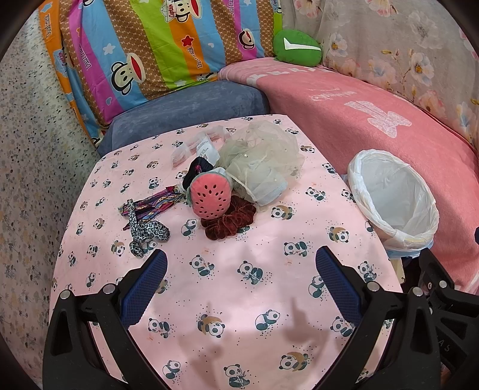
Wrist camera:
Query: Determine whether the pink watermelon plush at (210,190) is narrower than 10 cm. (yes/no)
Result: Yes.
Query: Can you estimate how far the pink watermelon plush at (210,190) is from the blue cushion at (213,100)? Tell me briefly.
Result: Around 64.2 cm.
Query: Quick check: how far is the green pillow at (293,46) from the dark red scrunchie at (240,213)? Tell me briefly.
Result: It comes to 127.6 cm.
Query: Quick one: depth of the dark red scrunchie at (240,213)? Tell me briefly.
Result: About 27.5 cm from the camera.
